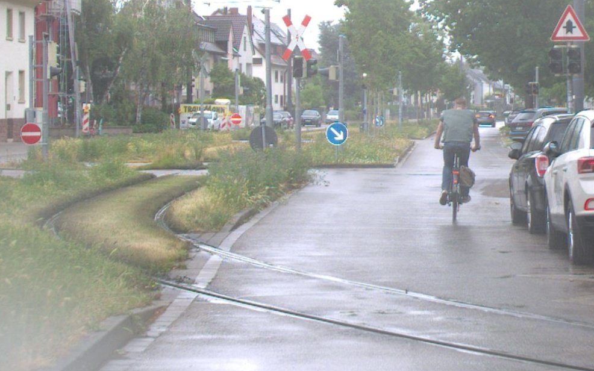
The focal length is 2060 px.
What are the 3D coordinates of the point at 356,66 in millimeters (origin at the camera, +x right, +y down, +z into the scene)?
(1720, -3452, 60194)

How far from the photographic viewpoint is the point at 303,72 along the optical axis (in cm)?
5610

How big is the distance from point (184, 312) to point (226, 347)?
7.85 ft

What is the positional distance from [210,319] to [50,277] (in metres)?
1.36

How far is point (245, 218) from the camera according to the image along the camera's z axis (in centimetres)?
2634

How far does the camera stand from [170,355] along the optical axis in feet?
41.7

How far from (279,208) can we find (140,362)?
16.7 meters

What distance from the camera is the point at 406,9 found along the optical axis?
2693 inches

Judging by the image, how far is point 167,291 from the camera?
16739 mm

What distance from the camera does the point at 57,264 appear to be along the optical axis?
15.3 m

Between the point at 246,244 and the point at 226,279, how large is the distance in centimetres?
485

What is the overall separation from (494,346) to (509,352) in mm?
442

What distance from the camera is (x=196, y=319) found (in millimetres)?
14756

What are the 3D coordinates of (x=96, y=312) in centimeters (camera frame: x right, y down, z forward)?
(-125, 78, 1298)

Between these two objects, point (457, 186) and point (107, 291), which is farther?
point (457, 186)

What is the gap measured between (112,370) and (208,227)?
1410 centimetres

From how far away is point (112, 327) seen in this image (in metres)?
12.7

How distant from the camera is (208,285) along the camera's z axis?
57.7ft

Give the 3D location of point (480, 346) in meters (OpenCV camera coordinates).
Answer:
(1.17, 1.02, 13.18)
